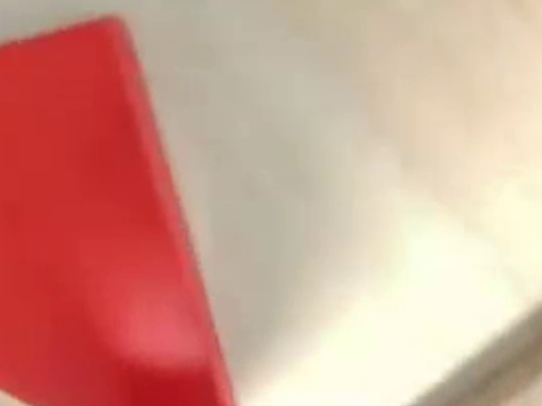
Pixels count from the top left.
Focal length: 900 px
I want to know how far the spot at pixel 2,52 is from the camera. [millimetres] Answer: I'd say 103 millimetres.
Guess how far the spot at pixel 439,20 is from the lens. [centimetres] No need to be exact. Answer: Estimated at 11 centimetres.
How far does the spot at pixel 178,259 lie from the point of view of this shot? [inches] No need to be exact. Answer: About 4 inches.
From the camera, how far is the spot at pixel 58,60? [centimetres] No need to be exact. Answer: It's about 10 centimetres away.
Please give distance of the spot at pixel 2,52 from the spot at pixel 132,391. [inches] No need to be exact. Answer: That's roughly 2 inches.
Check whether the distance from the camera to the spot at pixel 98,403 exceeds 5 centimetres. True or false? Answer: True.
